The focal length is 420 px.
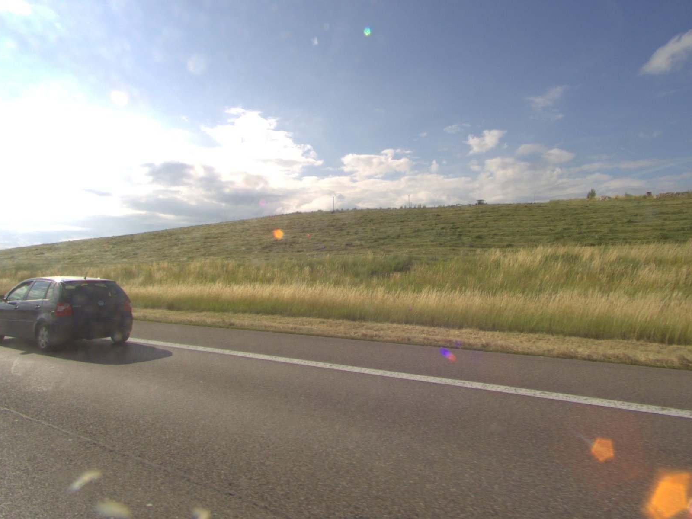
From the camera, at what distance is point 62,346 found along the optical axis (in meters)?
8.06

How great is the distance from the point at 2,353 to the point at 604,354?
11192mm

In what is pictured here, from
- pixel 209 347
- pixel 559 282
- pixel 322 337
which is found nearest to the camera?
pixel 209 347

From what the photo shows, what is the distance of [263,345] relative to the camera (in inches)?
360

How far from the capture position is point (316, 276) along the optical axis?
2829 cm

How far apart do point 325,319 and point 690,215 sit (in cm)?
4464

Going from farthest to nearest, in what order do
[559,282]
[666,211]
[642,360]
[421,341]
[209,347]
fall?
[666,211] → [559,282] → [421,341] → [209,347] → [642,360]

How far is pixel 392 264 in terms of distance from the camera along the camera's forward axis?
99.0ft

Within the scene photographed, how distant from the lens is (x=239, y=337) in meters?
10.3

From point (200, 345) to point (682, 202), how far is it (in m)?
65.3

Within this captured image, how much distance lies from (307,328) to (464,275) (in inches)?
574

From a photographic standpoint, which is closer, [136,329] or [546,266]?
[136,329]

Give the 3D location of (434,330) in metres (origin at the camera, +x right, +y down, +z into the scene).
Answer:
(2.46, 1.89, 11.69)

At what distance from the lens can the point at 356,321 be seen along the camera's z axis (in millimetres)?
13538

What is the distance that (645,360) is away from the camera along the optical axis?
7.14 m

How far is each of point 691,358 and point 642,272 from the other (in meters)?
14.6

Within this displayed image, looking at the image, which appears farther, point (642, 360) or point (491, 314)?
point (491, 314)

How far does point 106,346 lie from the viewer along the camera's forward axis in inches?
346

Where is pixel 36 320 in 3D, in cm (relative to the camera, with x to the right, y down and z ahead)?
(-613, 116, 854)

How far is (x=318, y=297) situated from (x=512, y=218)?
4460cm

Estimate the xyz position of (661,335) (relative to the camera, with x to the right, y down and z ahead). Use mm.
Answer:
(7176, 1670, 9478)

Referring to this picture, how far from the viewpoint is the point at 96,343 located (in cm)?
922
